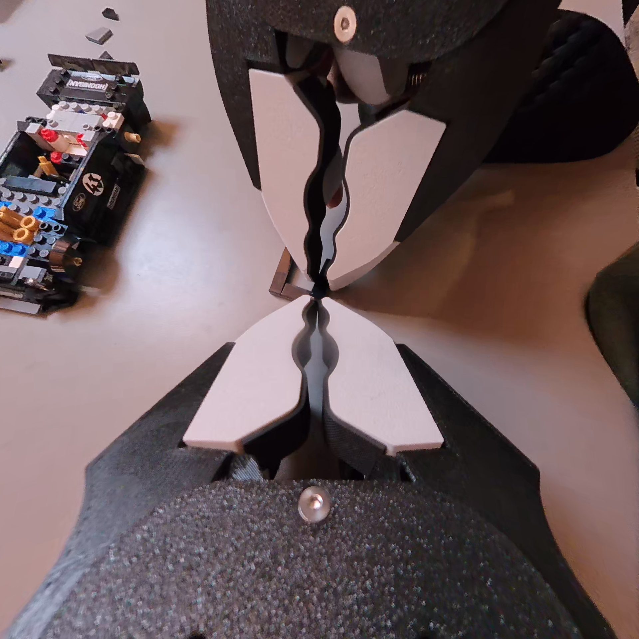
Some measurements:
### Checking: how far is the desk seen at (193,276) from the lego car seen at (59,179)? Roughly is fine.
About 9 centimeters, straight-line.

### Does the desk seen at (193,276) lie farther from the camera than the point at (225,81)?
Yes.

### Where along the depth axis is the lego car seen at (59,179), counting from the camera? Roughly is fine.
Somewhere near 16 centimeters.

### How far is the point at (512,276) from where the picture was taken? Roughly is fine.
16 centimeters.

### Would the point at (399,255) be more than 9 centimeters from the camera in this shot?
Yes.

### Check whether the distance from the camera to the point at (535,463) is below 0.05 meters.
No.

